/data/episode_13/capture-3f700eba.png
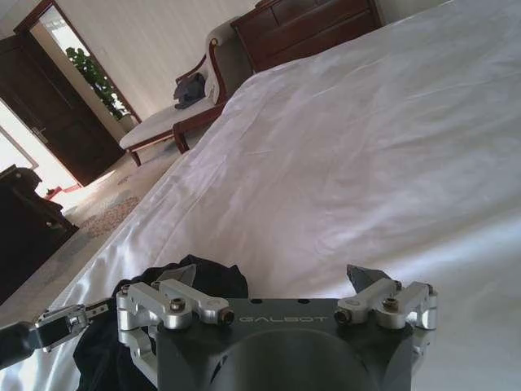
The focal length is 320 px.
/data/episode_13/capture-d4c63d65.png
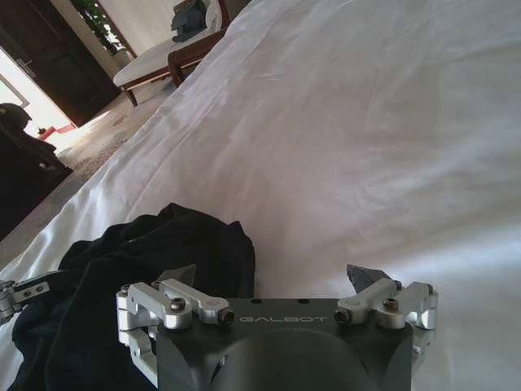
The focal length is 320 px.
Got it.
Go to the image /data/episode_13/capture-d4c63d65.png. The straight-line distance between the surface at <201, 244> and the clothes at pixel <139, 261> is 59 millimeters.
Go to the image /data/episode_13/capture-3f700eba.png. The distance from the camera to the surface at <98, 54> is 4074 millimeters.
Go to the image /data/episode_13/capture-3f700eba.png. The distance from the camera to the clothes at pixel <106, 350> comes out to 401 millimeters.
